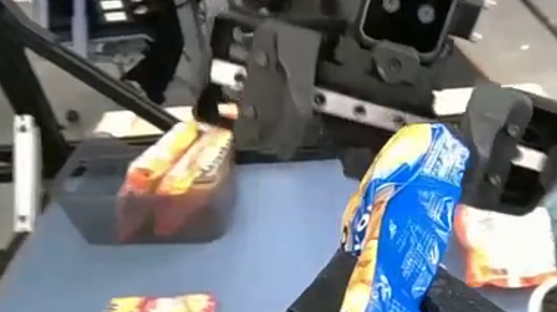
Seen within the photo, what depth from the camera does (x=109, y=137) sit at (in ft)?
2.165

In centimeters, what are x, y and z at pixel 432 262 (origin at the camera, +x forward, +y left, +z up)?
(8.3, -2.8, -1.9)

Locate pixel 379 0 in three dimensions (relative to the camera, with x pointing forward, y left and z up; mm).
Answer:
(235, -50, 75)

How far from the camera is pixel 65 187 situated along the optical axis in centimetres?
59.4

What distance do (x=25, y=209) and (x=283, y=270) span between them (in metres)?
0.352

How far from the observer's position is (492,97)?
0.208m

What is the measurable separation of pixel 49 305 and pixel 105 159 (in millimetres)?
189

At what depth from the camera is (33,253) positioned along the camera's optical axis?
2.009 ft

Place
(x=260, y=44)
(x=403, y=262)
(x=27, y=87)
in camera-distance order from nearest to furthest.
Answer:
1. (x=403, y=262)
2. (x=260, y=44)
3. (x=27, y=87)

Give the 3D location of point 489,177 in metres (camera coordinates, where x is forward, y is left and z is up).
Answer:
(0.211, -0.098, -0.010)

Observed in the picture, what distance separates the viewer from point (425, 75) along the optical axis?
23.9cm

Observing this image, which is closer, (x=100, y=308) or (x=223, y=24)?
(x=223, y=24)

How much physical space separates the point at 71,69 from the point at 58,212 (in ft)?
0.620

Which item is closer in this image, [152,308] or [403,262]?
[403,262]

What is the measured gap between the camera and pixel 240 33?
23.7 centimetres

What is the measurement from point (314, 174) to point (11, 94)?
398 mm

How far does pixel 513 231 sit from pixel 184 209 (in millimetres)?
364

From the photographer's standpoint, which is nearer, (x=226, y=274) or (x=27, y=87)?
(x=226, y=274)

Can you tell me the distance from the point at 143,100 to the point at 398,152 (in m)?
0.607

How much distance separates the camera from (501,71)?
2.527 meters

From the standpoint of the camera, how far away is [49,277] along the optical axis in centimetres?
57.8

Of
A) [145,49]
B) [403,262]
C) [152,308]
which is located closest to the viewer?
[403,262]

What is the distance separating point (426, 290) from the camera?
7.9cm
